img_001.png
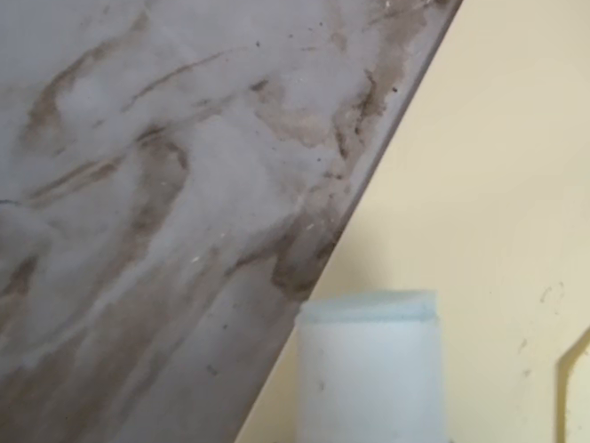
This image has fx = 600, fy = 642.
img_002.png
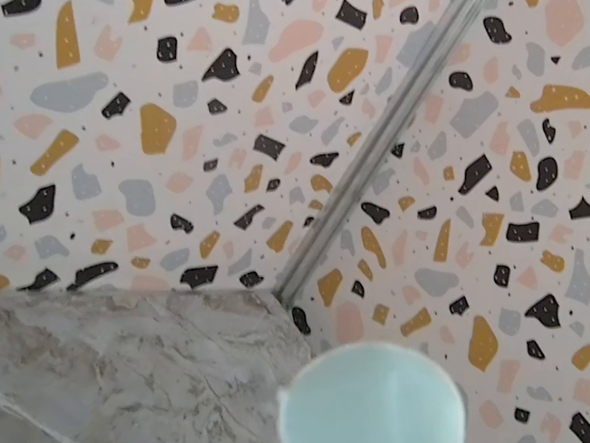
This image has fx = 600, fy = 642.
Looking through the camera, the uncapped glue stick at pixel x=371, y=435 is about 7 cm away.
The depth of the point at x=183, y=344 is 71 cm.
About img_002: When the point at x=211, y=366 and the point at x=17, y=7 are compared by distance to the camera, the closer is the point at x=17, y=7.
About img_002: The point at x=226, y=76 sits 65 cm from the camera.
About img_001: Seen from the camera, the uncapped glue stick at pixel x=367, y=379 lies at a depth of 9 cm.
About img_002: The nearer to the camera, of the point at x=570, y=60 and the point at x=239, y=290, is the point at x=570, y=60.
